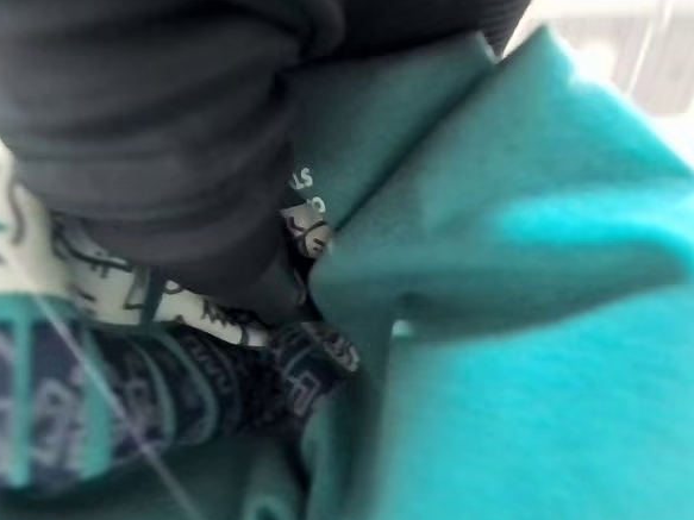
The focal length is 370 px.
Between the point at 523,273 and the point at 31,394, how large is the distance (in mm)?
88

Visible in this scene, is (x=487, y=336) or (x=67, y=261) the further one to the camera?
(x=67, y=261)

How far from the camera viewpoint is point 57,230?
0.085 meters

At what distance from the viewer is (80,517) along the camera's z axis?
0.055 meters

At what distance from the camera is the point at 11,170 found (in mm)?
65

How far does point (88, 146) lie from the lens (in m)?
0.069

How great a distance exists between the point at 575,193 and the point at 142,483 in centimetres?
8.8

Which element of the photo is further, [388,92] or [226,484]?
[388,92]

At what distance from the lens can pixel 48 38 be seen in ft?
0.144

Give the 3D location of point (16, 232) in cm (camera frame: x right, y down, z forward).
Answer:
(-6.1, -0.5, 6.7)

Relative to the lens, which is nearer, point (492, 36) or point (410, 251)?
point (410, 251)

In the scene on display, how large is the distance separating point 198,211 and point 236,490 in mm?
59

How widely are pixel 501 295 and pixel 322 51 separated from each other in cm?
5.2

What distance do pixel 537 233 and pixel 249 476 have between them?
0.221 feet

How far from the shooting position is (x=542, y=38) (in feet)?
0.236

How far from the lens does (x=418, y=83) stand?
3.32 inches

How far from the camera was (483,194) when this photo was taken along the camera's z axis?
0.070 meters

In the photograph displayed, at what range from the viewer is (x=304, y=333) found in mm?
88

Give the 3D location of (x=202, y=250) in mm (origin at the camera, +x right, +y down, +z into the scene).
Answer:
(-35, -2, 89)

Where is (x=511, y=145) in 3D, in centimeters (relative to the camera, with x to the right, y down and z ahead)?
(3.0, -2.0, 7.1)
